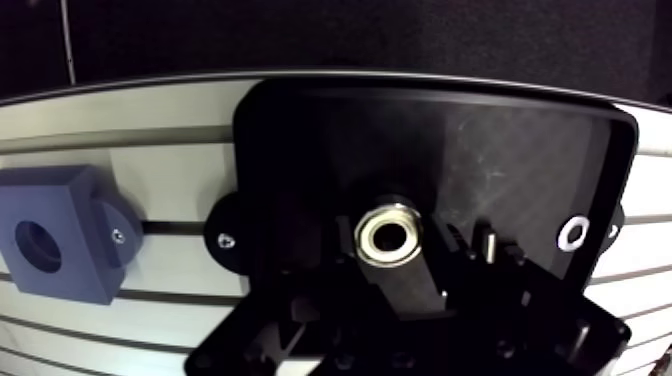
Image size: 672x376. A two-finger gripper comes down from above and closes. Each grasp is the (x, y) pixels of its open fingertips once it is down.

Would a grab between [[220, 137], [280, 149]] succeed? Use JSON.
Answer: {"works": true}

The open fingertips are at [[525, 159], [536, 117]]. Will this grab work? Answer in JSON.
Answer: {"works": false, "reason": "misses"}

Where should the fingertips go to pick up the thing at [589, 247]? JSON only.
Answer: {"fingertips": [[457, 122], [468, 56]]}

